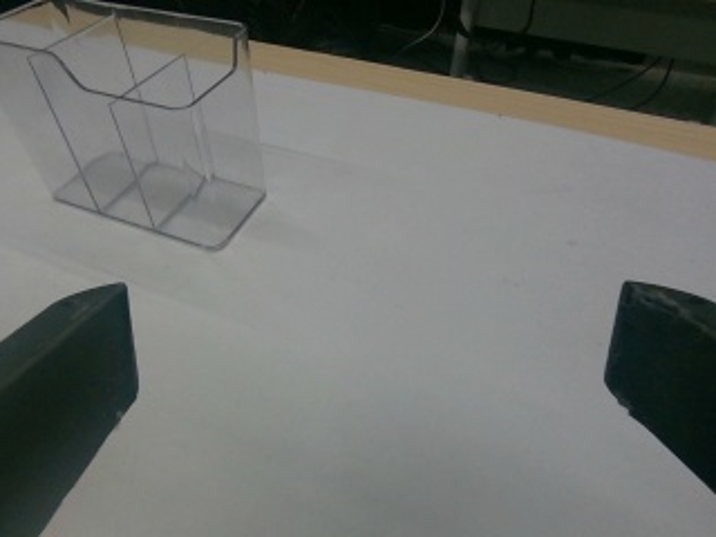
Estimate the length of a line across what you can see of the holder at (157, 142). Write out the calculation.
True size ≈ 13.3 cm
Edge pixels: (0, 101), (258, 141)
Apparent size = √((258 - 0)² + (141 - 101)²) = 261 px
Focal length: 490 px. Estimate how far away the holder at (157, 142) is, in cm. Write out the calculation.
Depth = focal length × true size / apparent size = 490 × 13.3 / 261 = 25.0 cm
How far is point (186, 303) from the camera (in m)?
0.24
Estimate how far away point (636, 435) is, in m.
0.19
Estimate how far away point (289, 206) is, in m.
0.29
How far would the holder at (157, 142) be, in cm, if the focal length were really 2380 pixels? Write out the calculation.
Depth = focal length × true size / apparent size = 2380 × 13.3 / 261 = 121.3 cm
